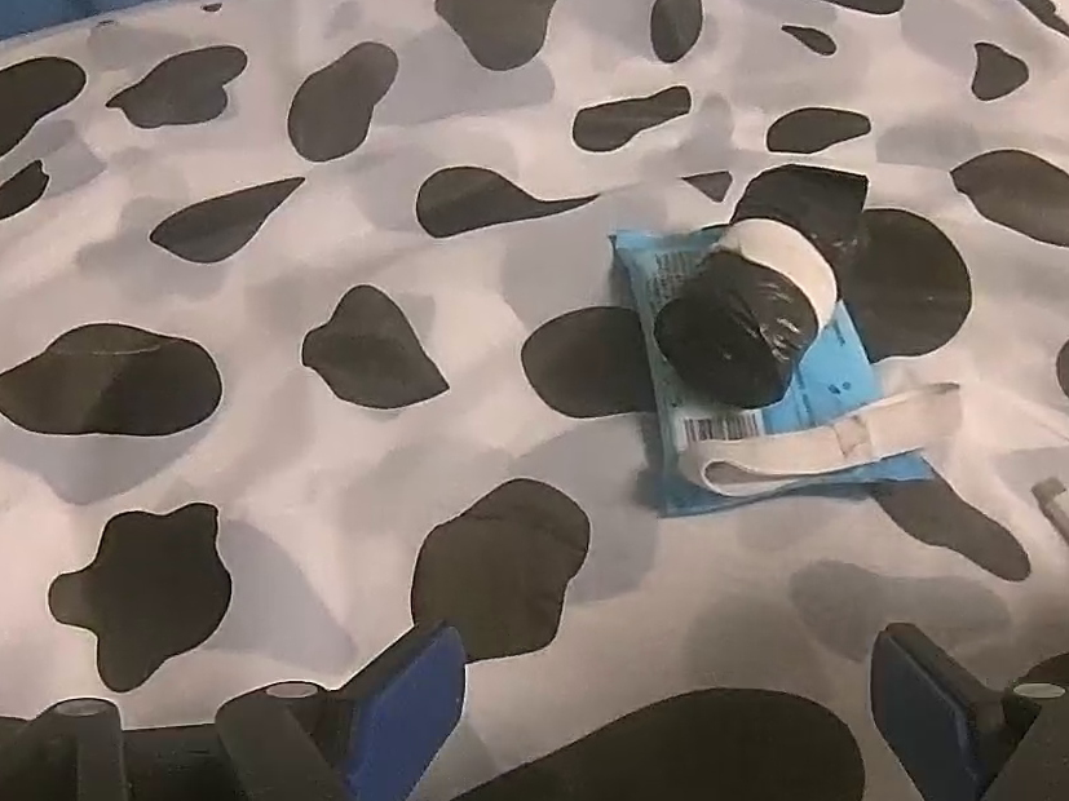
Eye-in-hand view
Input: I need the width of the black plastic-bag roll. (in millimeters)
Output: about 41 millimeters
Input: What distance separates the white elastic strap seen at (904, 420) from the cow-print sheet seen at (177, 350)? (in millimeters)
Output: about 241 millimeters
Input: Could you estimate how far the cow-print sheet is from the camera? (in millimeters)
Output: about 298 millimeters
